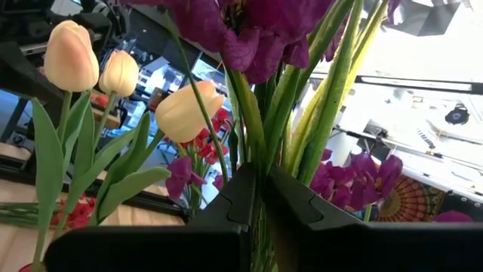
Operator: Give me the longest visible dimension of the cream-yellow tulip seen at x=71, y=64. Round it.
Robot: 2 inches
